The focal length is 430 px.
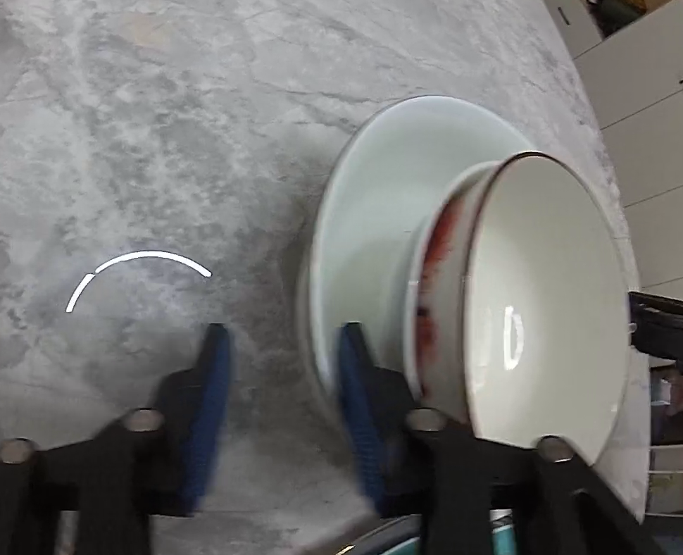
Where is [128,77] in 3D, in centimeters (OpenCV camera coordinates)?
(-8.5, -8.1, 14.8)

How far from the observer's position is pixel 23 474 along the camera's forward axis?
0.179 feet

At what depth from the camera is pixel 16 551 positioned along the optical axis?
1.63 inches

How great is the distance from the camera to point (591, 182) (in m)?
0.35

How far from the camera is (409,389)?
93 mm

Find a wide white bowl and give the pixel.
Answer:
(401, 156)

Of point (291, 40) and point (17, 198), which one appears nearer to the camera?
point (17, 198)

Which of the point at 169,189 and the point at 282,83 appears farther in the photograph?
the point at 282,83

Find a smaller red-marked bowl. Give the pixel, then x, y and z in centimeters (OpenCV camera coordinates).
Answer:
(543, 298), at (8.7, 1.1, 17.4)

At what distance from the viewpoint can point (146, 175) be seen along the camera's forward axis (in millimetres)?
148

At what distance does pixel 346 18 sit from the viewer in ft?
0.72

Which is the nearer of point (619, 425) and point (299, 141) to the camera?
point (299, 141)

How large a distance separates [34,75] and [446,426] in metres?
0.18

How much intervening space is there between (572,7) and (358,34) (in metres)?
2.66

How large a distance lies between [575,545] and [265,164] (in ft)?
0.55

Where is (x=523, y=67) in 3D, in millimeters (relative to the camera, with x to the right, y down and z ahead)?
(166, -176, 326)

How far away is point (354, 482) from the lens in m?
0.17

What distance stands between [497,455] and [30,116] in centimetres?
18.1

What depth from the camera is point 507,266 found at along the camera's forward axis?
17.1 cm

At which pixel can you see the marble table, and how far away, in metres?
(27, 71), 0.124 metres
